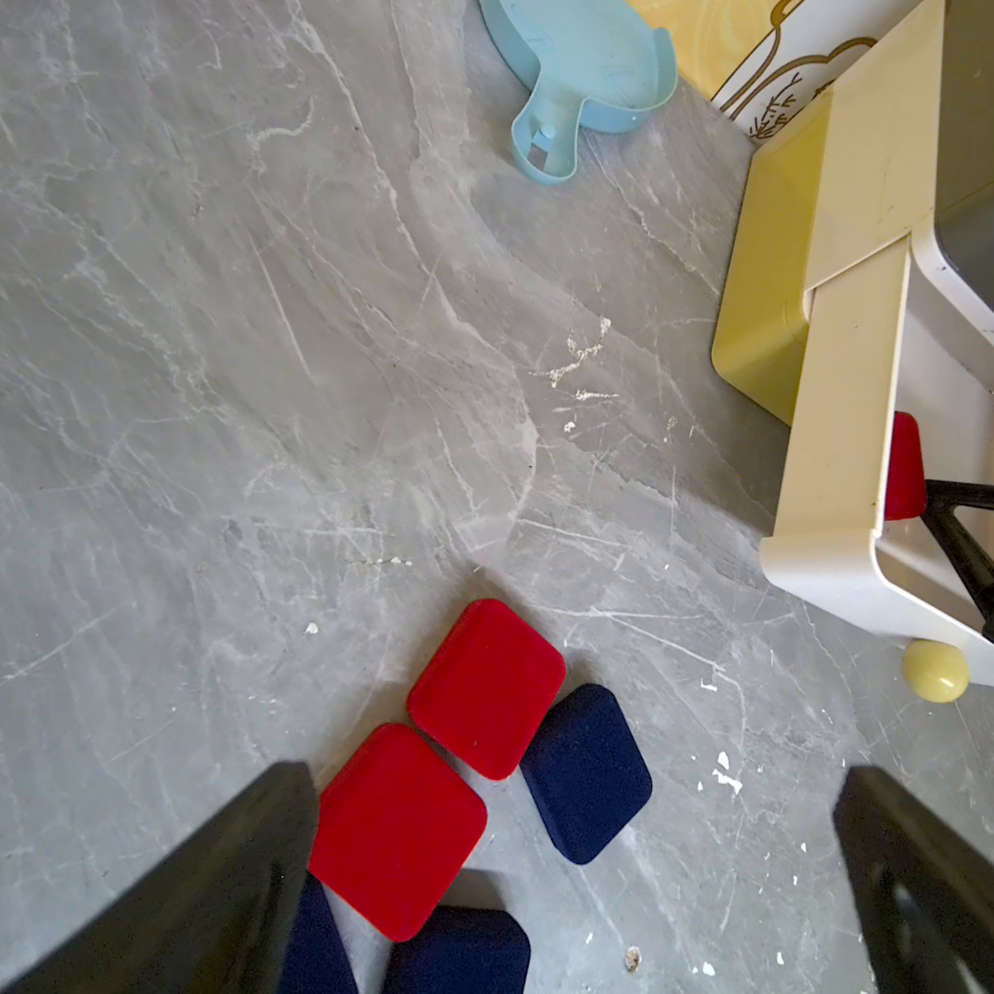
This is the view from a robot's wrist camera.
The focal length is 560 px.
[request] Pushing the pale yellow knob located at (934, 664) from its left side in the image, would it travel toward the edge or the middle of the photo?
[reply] The edge.
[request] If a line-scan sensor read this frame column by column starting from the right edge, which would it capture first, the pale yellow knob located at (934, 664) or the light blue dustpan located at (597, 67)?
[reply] The pale yellow knob.
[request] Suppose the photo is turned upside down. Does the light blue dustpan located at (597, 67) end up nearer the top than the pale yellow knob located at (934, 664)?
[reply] No.
